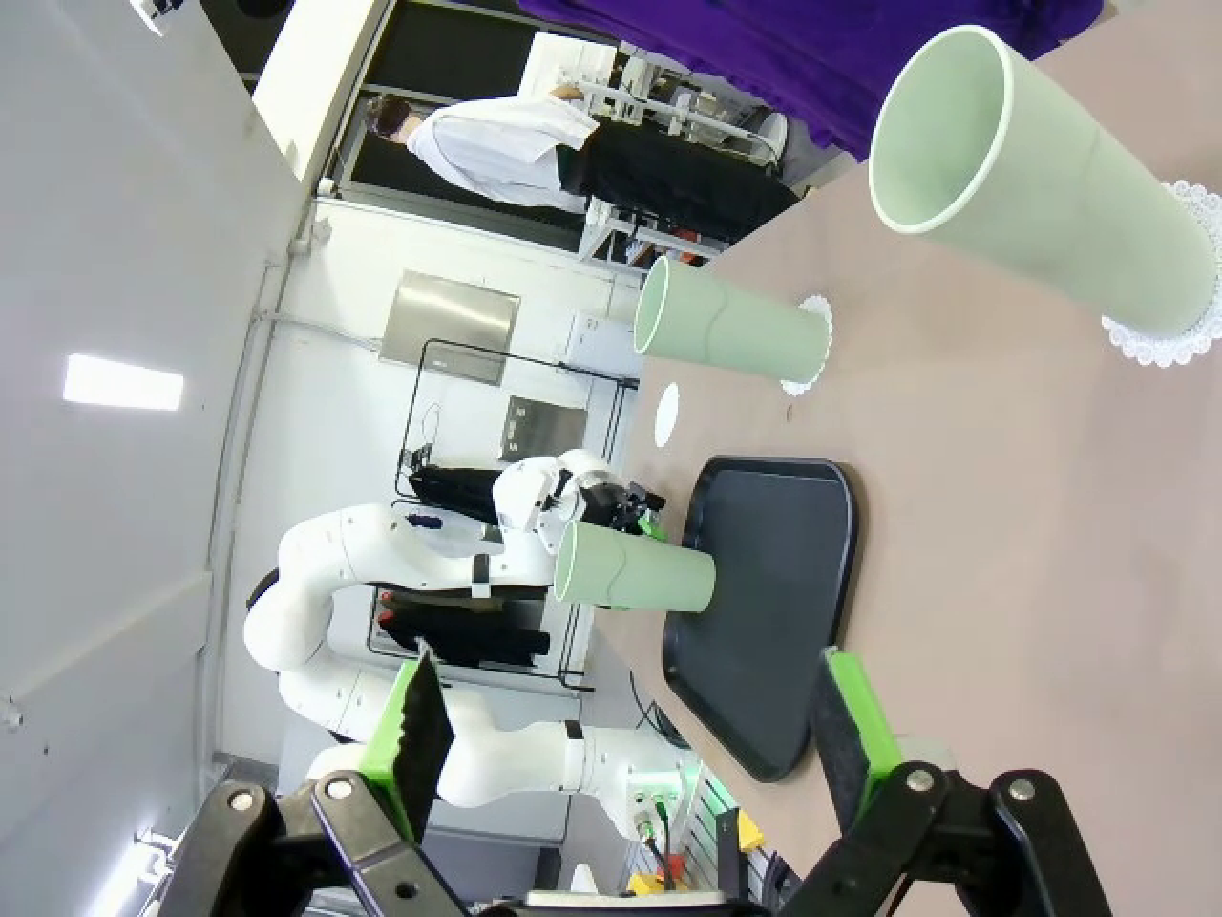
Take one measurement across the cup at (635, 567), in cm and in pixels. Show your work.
Actual span: about 7.5 cm
Edge pixels: (631, 607), (640, 535)
Span in the image = sqrt((640 - 631)^2 + (607 - 535)^2) = 73 px
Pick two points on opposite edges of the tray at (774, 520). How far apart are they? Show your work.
Actual span: about 26.4 cm
Edge pixels: (728, 750), (787, 462)
Span in the image = sqrt((787 - 728)^2 + (750 - 462)^2) = 294 px
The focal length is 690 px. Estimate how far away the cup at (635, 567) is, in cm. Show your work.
Distance from the camera = focal length * actual span / span in the image = 690 * 7.5 / 73 = 70.9 cm
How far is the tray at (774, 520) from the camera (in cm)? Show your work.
Distance from the camera = focal length * actual span / span in the image = 690 * 26.4 / 294 = 62.0 cm
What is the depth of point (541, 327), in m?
4.296
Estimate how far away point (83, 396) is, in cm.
225.5
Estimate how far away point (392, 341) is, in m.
4.160
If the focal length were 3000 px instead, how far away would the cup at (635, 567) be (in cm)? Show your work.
Distance from the camera = focal length * actual span / span in the image = 3000 * 7.5 / 73 = 308.2 cm
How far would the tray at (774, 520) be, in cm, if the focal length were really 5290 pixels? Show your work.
Distance from the camera = focal length * actual span / span in the image = 5290 * 26.4 / 294 = 475.0 cm
